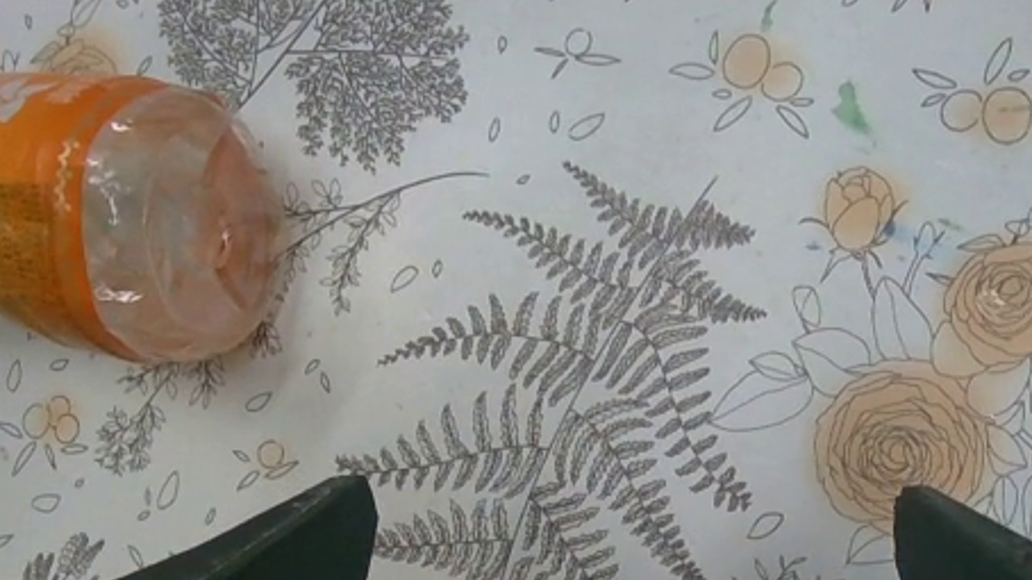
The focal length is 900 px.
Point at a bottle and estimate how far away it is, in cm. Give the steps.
Pixel: (107, 210)
Opposite edges: (105, 78), (105, 351)
Size in the image = 351 - 78 = 273 px
True size ≈ 5.6 cm
Depth = focal length · true size / size in the image = 900 · 5.6 / 273 = 18.5 cm
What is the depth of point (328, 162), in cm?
23.0
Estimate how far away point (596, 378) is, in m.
0.218
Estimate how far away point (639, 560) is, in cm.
21.7
